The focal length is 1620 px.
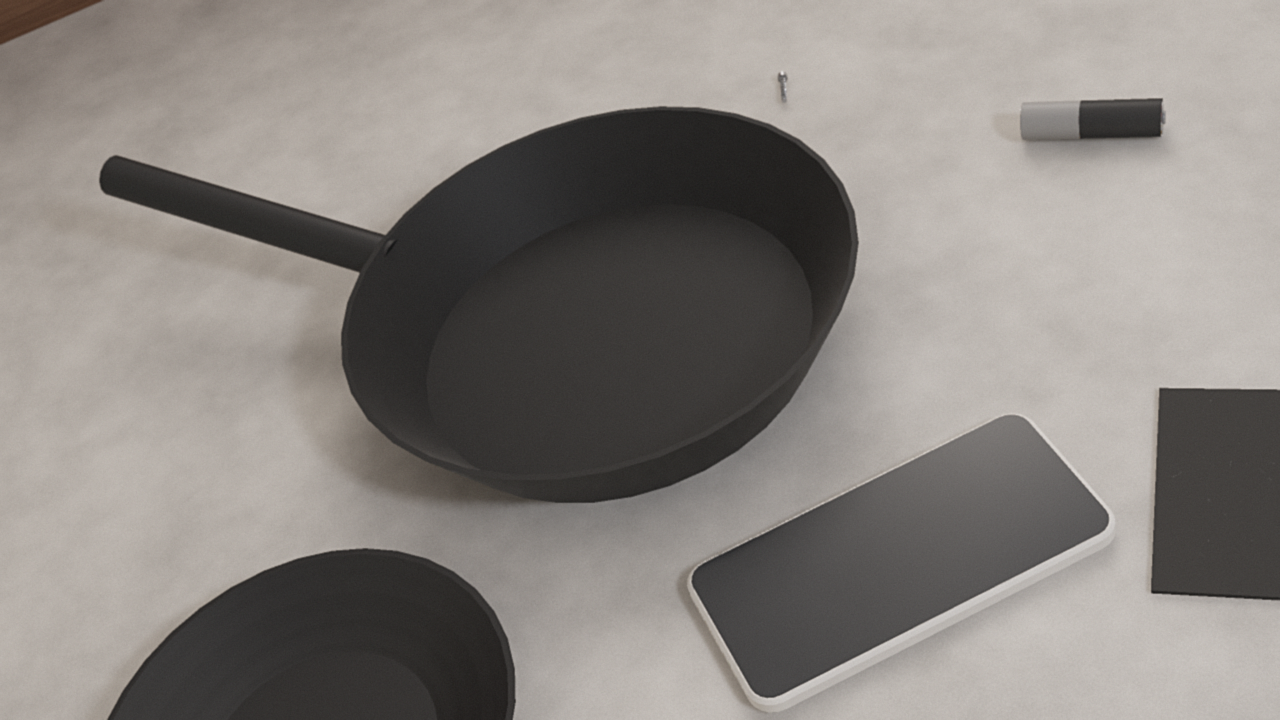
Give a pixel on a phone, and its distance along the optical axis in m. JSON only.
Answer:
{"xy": [897, 560], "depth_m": 0.624}

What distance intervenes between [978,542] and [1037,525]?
0.077 feet

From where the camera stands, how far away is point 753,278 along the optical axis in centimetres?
76.1

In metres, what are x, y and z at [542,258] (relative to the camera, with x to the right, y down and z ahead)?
(-0.049, -0.051, 0.809)

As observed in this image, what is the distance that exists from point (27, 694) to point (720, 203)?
1.279 ft

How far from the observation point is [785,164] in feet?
2.510

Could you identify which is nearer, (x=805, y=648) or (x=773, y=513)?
(x=805, y=648)

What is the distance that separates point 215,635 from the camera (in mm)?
669

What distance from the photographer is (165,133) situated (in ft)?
3.234

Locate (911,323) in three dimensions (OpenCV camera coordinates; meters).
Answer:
(0.121, -0.016, 0.721)

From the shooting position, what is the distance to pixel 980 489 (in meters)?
0.637

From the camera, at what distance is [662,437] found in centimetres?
70.4

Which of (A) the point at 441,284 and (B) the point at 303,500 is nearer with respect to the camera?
(B) the point at 303,500

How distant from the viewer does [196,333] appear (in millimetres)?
842

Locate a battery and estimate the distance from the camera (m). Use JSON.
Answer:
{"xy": [1092, 119], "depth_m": 0.764}

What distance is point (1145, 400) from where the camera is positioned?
2.161 ft

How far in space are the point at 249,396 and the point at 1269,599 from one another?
0.476 meters

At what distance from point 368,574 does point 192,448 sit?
0.158 metres

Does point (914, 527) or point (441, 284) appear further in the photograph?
point (441, 284)
